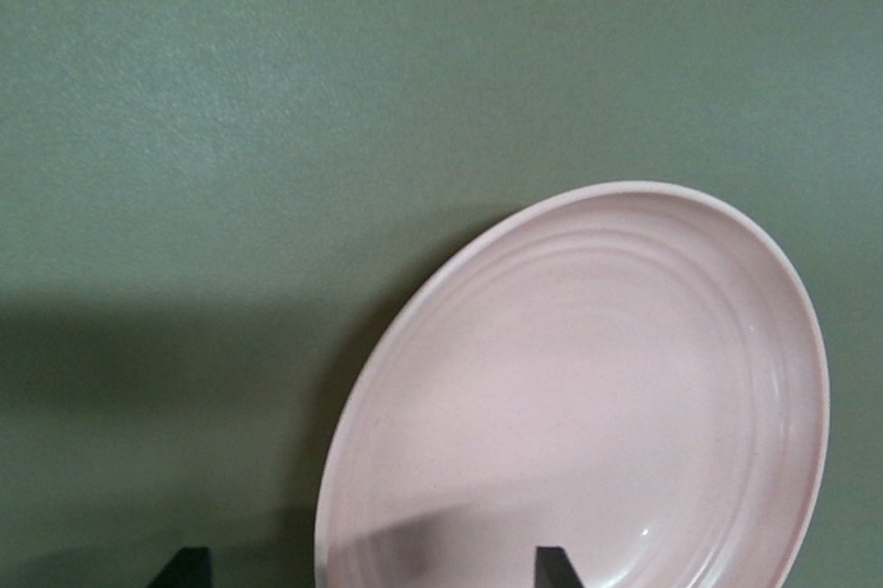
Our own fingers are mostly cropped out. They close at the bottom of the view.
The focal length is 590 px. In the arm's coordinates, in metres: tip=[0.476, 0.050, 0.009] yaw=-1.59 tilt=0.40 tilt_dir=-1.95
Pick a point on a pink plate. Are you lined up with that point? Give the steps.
Pink plate: at (599, 388)
Where the gripper would land: (365, 549)
Gap right in the picture ≈ 0.087 m
Gap up in the picture ≈ 0.036 m
Picture right, in the arm's axes = (cos(yaw), sin(yaw)) = (cos(-1.59), sin(-1.59)) = (-0.019, -1.000)
Picture up, in the arm's axes = (-sin(yaw), cos(yaw)) = (1.000, -0.019)
Move = gap right × picture right + gap up × picture up = 0.087 × (-0.019, -1.000) + 0.036 × (1.000, -0.019) = (0.034, -0.088) m
Target = tip + move = (0.476, 0.050) + (0.034, -0.088) = (0.510, -0.038) m
Distance to move = √(0.034² + (-0.088)²) = 0.094 m
Lined up (within 0.02 m)? 0.094 ≥ 0.02, so no
